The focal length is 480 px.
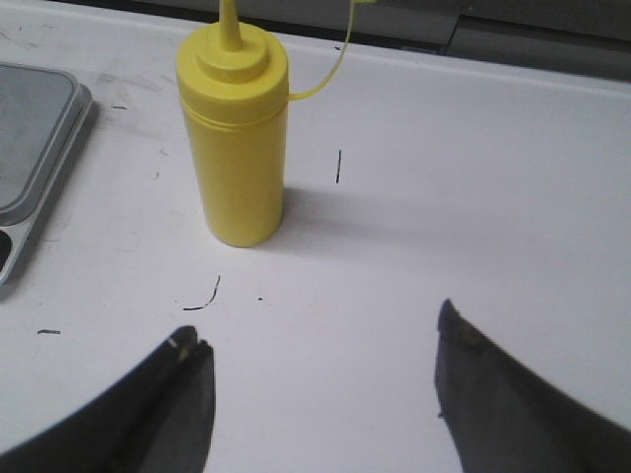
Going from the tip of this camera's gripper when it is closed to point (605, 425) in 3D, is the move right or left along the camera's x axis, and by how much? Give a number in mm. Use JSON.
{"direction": "right", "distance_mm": 39}

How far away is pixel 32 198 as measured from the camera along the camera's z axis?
358mm

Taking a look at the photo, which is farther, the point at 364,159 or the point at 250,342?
the point at 364,159

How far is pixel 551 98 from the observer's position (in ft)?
1.647

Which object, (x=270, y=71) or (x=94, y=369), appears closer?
(x=270, y=71)

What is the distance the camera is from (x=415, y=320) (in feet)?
1.204

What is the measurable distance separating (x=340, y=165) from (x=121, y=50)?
0.816ft

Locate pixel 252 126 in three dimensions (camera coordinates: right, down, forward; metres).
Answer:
(-0.033, -0.054, 0.266)

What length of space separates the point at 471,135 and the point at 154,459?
0.445 meters

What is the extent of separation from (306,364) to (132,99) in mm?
292

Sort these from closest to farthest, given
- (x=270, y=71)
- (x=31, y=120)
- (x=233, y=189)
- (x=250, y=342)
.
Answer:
(x=270, y=71)
(x=233, y=189)
(x=250, y=342)
(x=31, y=120)

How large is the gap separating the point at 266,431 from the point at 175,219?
17.8cm

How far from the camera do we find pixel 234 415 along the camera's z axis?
323 millimetres

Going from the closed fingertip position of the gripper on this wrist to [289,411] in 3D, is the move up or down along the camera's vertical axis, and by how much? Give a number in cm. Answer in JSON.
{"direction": "down", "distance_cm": 9.3}

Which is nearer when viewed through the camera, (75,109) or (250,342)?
(250,342)

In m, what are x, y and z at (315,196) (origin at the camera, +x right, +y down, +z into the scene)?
(0.002, -0.025, 0.418)

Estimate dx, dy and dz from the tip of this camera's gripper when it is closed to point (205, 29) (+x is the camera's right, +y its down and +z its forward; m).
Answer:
(-0.061, -0.138, 0.147)

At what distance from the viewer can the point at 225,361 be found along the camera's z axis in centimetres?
34.1

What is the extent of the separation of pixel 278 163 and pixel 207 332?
5.27 inches

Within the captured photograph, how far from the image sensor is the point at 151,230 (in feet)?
1.270

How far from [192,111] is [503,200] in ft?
0.951

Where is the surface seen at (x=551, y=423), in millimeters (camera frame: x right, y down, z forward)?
(34, 28, 70)

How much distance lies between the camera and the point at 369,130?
0.461 meters

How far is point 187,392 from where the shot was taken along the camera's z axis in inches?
3.78

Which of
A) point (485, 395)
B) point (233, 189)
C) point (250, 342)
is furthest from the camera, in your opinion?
point (250, 342)

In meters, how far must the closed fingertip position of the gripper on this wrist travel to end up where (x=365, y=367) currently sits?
0.242

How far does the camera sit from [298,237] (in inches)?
15.59
